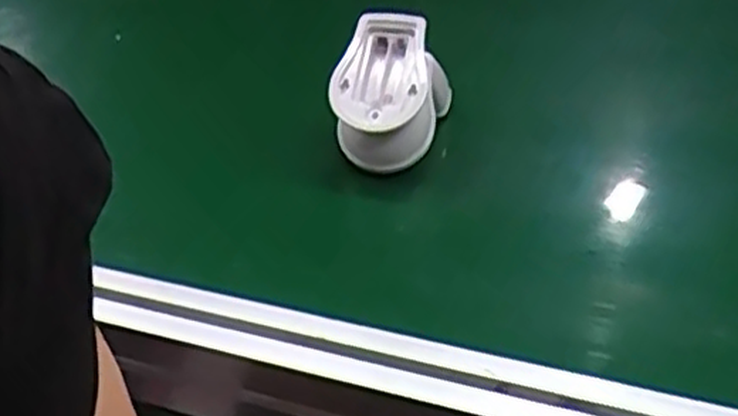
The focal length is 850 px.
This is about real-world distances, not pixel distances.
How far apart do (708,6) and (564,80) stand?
0.341m

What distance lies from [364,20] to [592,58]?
33.6 cm

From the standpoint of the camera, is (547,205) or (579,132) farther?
(547,205)

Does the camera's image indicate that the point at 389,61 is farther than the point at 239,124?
No

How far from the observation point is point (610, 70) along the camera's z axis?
0.779m

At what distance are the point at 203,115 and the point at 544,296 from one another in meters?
0.509

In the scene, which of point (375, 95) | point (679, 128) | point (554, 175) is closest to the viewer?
point (375, 95)

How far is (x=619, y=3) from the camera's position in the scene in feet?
2.390

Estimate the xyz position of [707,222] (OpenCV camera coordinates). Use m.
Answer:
(0.318, 0.013, 0.805)

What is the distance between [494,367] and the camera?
16.11 inches

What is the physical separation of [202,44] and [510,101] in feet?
1.350

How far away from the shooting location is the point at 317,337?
43.3 cm

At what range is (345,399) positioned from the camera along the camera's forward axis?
0.421 m

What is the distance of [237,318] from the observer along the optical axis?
453 mm

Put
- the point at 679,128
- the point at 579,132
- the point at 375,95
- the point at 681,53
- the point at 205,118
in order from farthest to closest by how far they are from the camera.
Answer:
1. the point at 205,118
2. the point at 579,132
3. the point at 679,128
4. the point at 681,53
5. the point at 375,95

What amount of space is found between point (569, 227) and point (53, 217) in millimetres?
844

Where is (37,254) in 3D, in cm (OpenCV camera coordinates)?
(-10.1, 1.4, 25.7)

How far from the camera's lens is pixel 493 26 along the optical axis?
3.154 ft

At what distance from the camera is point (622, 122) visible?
0.806 m

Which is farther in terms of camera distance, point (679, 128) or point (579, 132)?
point (579, 132)

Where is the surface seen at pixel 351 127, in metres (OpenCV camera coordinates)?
(-0.011, -0.052, 0.550)

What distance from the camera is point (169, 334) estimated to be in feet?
1.461

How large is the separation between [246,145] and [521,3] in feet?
1.272
